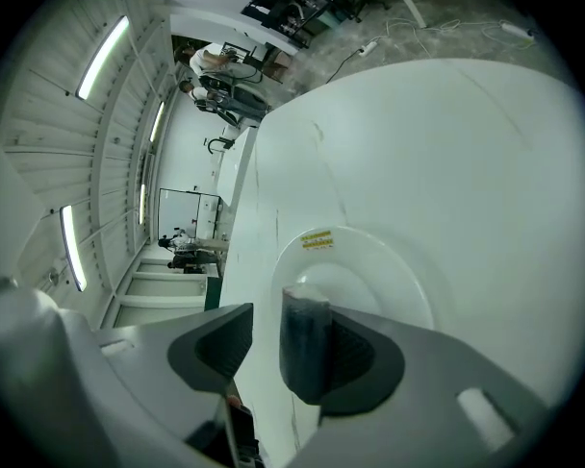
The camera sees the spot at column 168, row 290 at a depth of 334 cm.
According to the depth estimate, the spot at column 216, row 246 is 325 cm from the camera.
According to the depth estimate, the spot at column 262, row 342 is 22 cm from the camera.
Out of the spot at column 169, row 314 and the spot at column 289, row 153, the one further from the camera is the spot at column 169, row 314.
